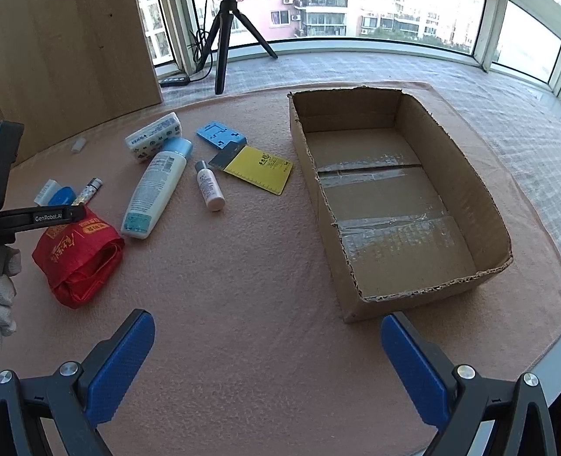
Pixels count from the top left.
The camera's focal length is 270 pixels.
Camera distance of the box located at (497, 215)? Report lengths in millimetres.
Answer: 195
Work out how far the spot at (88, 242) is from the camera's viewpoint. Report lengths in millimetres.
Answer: 223
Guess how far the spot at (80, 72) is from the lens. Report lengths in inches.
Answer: 13.1
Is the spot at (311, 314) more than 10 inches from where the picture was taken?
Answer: no
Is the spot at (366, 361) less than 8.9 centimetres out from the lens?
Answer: no
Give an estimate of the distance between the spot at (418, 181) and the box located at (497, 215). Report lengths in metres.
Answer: 0.115
